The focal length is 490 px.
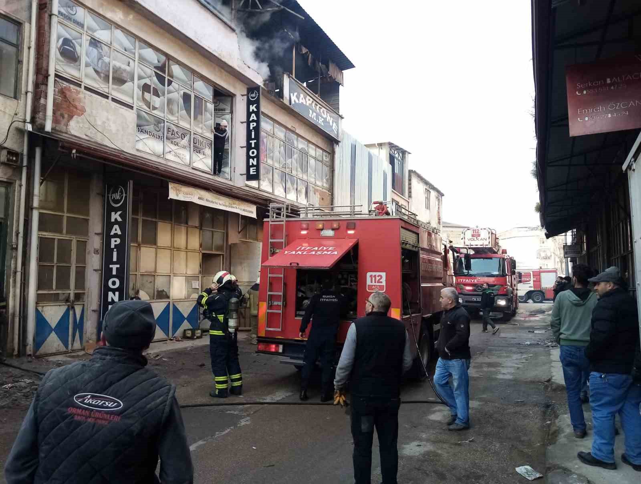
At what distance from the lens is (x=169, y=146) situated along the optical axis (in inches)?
507

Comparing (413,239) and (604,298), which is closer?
(604,298)

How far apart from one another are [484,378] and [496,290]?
11307mm

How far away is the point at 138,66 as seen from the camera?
12047 millimetres

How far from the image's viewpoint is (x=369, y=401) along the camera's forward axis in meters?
3.89

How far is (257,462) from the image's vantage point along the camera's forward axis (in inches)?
193

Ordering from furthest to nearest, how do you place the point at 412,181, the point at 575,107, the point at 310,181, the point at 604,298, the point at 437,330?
the point at 412,181 → the point at 310,181 → the point at 437,330 → the point at 575,107 → the point at 604,298

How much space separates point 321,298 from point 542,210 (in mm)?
9169

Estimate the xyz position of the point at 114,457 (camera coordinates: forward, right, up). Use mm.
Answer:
(1856, -773, -812)

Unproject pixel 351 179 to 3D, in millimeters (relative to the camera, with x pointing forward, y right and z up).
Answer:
(23734, 1473, 3022)

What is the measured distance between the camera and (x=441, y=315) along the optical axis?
35.7 feet

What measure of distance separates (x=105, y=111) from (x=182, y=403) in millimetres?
7012

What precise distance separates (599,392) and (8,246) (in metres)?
9.43

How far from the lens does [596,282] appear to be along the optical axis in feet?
15.9

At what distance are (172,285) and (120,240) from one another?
2.79 metres

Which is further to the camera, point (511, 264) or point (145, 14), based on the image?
point (511, 264)

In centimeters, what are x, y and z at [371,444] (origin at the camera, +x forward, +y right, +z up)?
(390, 40, -160)

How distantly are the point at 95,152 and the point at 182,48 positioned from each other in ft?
18.3

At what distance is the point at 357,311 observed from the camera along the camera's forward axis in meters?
8.02

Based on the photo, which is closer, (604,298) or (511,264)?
(604,298)

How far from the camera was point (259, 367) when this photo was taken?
33.3 feet

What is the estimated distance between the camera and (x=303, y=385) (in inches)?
291

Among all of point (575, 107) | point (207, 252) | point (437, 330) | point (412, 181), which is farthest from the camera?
point (412, 181)
